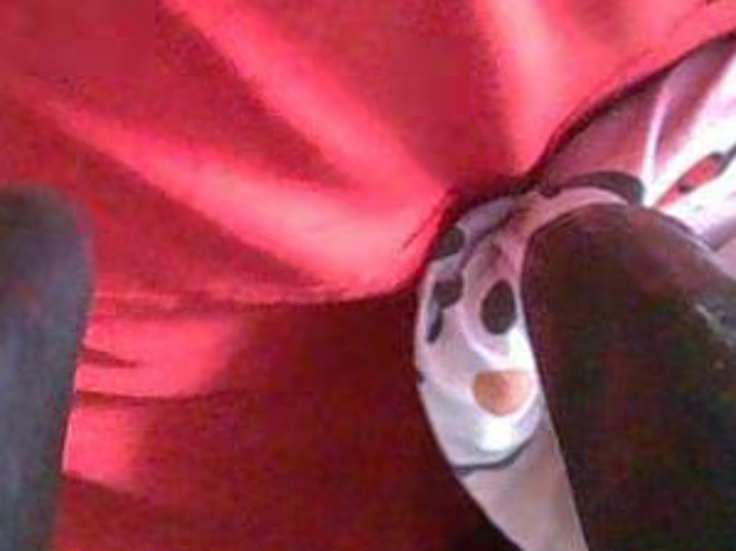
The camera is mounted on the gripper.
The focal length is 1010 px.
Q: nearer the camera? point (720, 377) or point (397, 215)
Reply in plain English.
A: Closer: point (720, 377)
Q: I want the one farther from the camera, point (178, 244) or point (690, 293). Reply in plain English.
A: Point (178, 244), I'd say.
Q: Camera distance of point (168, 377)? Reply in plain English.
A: The camera is 39.4 cm from point (168, 377).
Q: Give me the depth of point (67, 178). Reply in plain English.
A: Around 23.4 cm.
